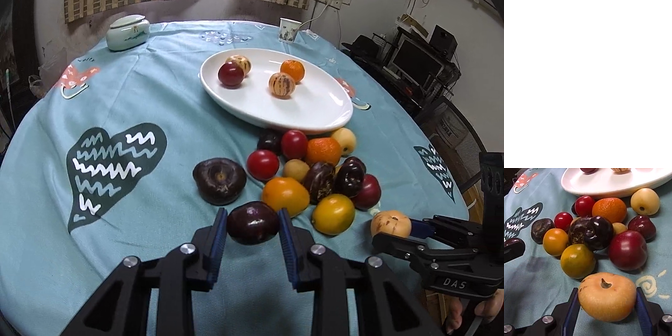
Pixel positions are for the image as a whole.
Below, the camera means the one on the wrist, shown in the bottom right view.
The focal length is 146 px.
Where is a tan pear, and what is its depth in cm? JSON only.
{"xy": [607, 299], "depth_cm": 9.6}
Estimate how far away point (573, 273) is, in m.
0.150
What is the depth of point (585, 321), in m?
0.136
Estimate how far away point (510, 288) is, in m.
0.192
